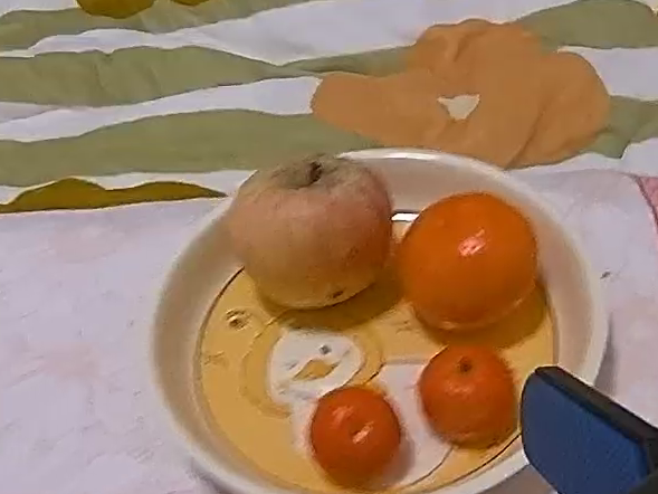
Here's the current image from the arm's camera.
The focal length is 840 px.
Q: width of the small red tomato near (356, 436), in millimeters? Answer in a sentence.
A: The physical width of the small red tomato near (356, 436) comes out to 35 millimeters.
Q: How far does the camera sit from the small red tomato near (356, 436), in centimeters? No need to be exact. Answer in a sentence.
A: The distance from the camera to the small red tomato near (356, 436) is 30 centimeters.
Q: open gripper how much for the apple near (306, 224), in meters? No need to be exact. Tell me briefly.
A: In reality, the apple near (306, 224) is 0.07 meters wide.
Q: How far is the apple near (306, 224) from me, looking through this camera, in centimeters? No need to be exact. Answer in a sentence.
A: The apple near (306, 224) has a depth from the camera of 35 centimeters.
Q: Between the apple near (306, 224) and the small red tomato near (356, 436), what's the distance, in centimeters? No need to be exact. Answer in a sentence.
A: The apple near (306, 224) and the small red tomato near (356, 436) sit about 9 centimeters from each other.
